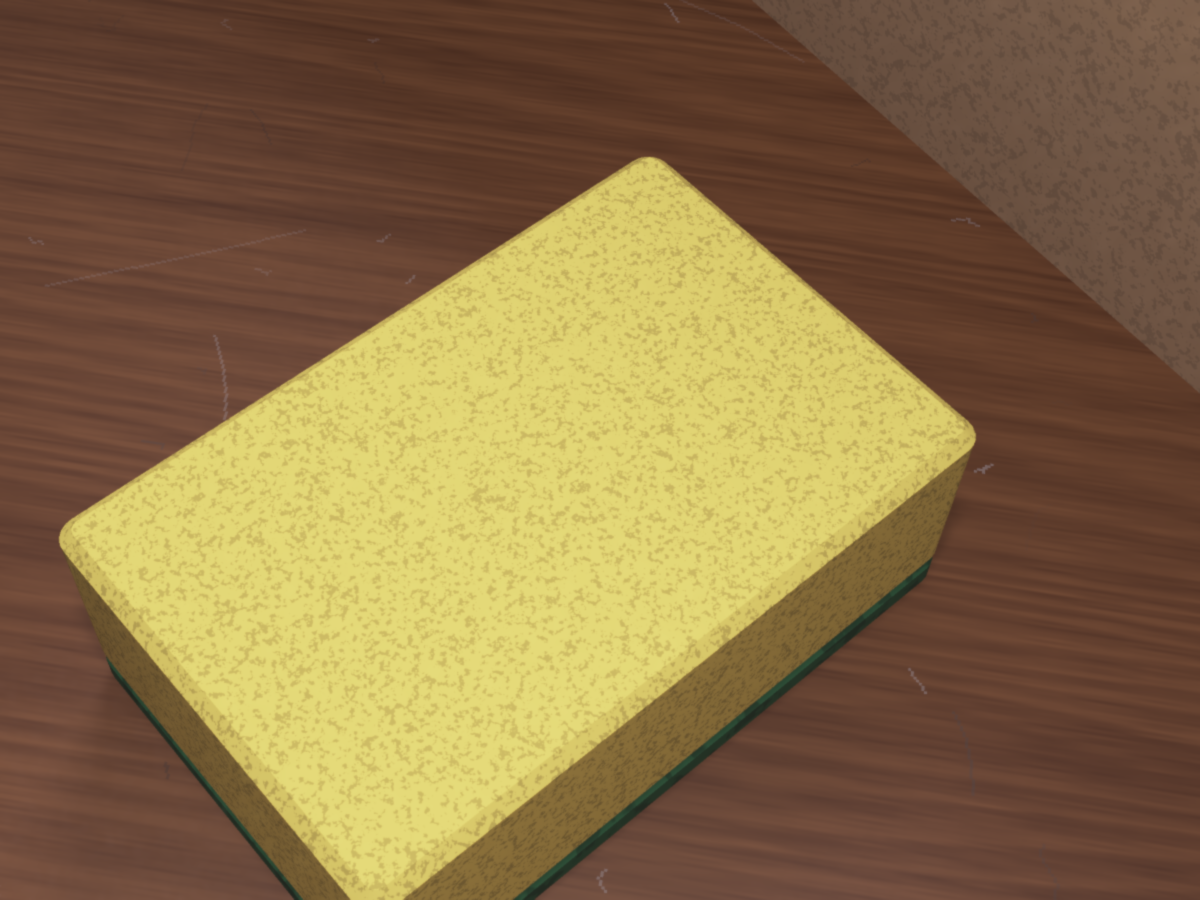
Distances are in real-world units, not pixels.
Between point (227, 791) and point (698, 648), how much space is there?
0.068 meters

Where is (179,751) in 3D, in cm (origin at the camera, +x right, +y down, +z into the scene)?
(-6.1, 4.3, 26.8)

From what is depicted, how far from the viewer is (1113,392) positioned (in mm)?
315

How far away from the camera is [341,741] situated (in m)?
0.231

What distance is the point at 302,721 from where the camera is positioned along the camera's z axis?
0.233 metres

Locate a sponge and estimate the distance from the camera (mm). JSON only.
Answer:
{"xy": [520, 550], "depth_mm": 247}

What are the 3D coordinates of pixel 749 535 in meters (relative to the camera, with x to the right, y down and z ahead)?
(0.020, 0.012, 0.250)

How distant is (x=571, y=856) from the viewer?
0.261 meters

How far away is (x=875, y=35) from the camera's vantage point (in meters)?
0.339

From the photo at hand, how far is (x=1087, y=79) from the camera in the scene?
299 mm

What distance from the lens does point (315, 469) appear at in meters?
0.253

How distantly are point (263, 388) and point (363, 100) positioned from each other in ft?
0.221

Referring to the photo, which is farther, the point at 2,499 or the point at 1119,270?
the point at 1119,270

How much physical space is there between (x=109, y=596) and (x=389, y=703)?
1.60 inches

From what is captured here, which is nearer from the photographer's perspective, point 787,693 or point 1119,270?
point 787,693

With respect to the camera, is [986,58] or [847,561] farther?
[986,58]

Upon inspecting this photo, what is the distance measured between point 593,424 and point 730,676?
0.040 meters

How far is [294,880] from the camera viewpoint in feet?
0.819
